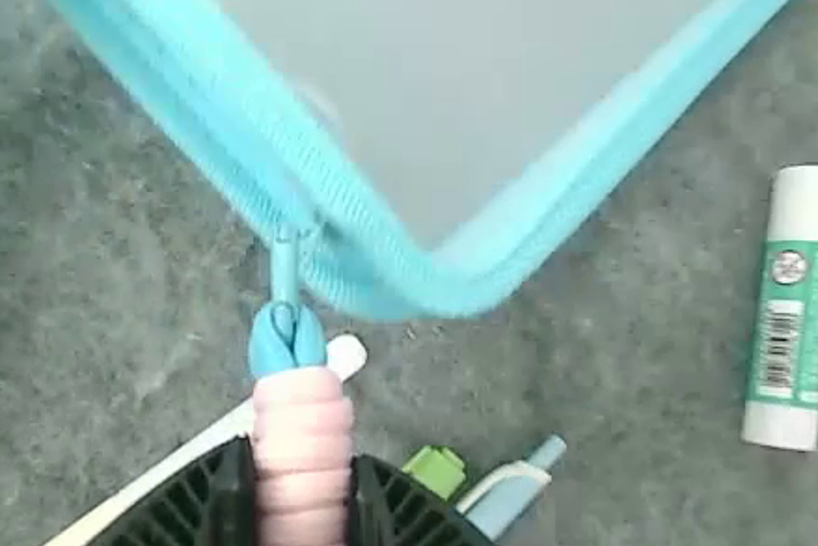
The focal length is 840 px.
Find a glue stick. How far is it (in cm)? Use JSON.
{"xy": [794, 306], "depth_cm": 24.0}
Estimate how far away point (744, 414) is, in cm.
25.5
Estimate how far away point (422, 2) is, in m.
0.235
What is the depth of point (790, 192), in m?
0.243
